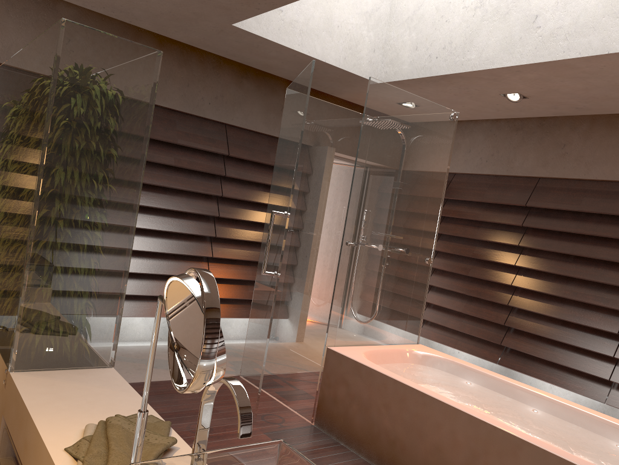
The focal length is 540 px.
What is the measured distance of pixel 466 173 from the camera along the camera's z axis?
18.7 ft

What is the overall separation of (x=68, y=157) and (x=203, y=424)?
1157 mm

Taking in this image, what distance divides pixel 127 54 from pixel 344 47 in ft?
8.93

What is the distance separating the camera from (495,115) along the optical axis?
5.05 metres

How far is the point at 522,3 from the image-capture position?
3577 mm

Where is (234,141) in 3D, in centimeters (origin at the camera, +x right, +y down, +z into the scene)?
(-70, -84, 501)

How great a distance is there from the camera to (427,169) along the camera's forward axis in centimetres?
374

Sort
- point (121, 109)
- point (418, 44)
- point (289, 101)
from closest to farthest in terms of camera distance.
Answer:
point (121, 109)
point (289, 101)
point (418, 44)

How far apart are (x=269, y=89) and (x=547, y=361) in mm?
3576

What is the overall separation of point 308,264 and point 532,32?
90.5 inches

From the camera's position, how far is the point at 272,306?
3210 mm

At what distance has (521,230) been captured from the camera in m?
5.10

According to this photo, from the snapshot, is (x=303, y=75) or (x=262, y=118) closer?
(x=303, y=75)

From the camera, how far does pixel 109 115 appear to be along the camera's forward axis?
1.90 meters

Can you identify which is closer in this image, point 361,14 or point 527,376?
point 361,14

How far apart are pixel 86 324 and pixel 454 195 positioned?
4.46 metres

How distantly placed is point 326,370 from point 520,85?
8.27 ft

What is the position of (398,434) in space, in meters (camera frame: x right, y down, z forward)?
(0.47, 1.07, 2.84)

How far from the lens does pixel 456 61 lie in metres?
3.95

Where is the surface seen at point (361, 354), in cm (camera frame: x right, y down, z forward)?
(32, 75, 331)

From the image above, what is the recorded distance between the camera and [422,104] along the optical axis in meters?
3.62

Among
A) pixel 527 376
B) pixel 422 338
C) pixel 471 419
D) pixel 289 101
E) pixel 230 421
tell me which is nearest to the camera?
pixel 471 419

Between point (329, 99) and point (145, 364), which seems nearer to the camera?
point (145, 364)
